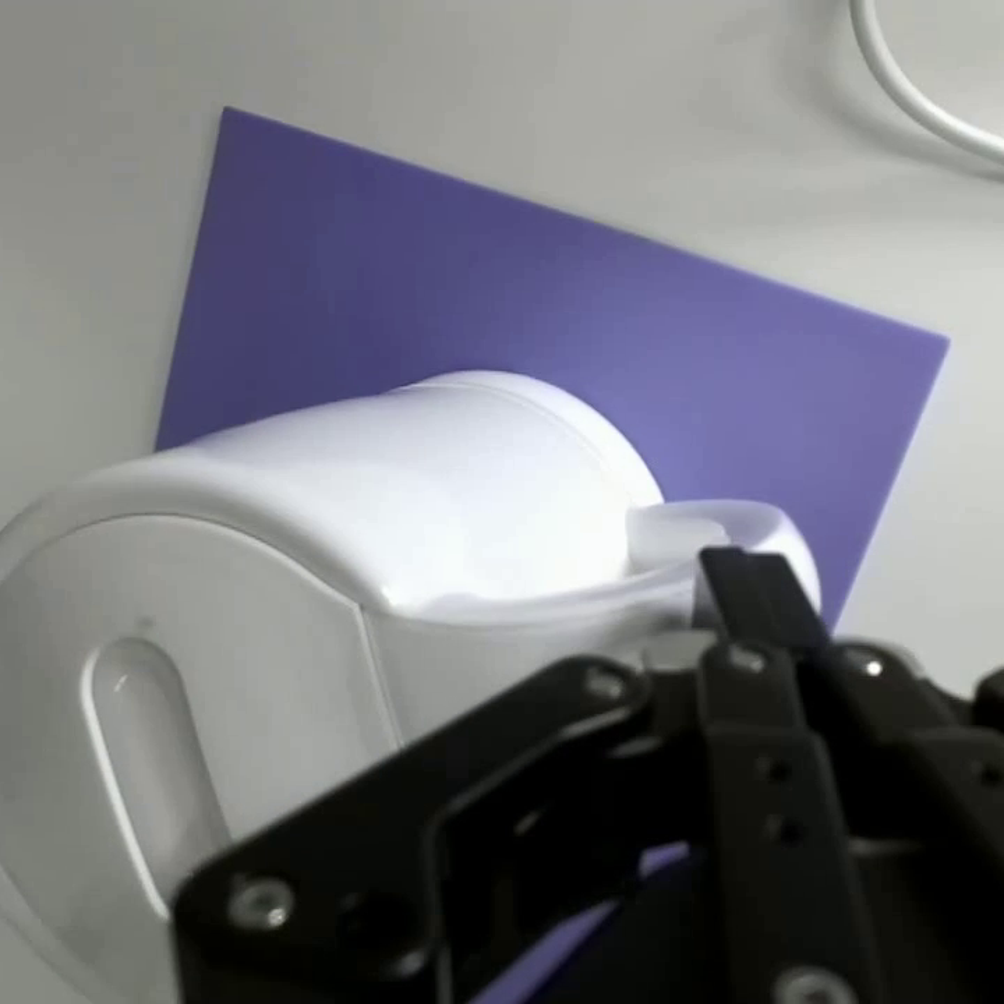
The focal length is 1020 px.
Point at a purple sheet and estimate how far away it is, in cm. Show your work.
Location: (386, 276)
Opposite edges: (190, 276), (900, 459)
Size in pixels = sqrt((900 - 190)**2 + (459 - 276)**2) = 733 px
Actual size ~ 26.1 cm
Depth = focal length * actual size / size in pixels = 1020 * 26.1 / 733 = 36.3 cm
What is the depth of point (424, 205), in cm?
35.1
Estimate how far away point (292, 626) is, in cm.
18.4
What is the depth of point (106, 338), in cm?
39.7
